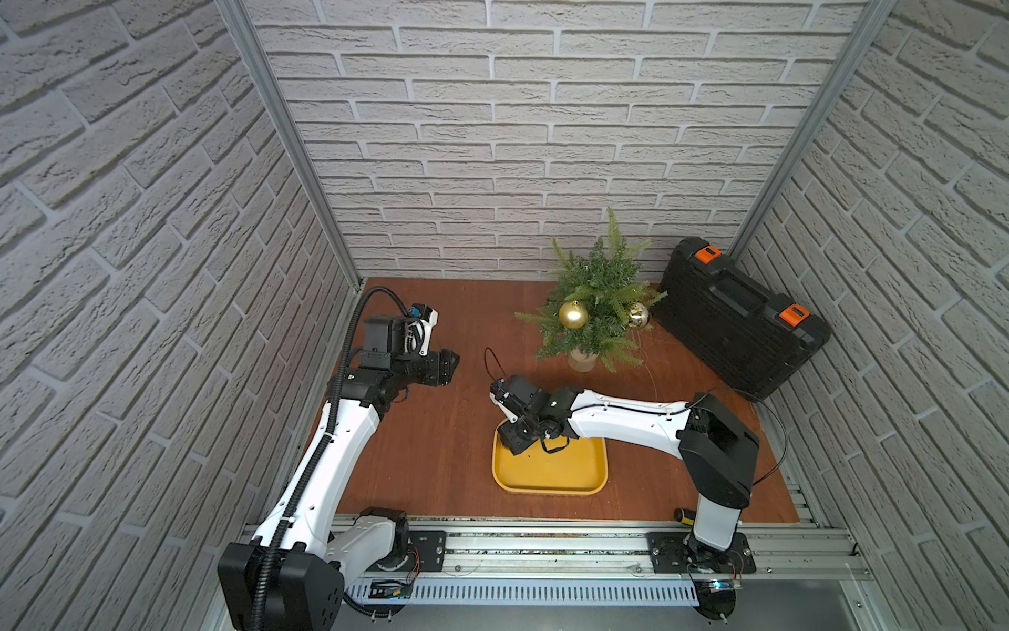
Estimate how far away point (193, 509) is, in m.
0.652
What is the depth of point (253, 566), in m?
0.407
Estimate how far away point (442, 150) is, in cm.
94.1
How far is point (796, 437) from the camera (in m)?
0.920
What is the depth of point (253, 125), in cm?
78.7
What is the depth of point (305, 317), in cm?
98.7
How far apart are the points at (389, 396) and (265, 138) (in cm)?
68.2
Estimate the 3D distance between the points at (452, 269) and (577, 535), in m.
0.833
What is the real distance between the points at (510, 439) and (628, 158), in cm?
73.6
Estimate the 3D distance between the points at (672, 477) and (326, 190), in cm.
112.2
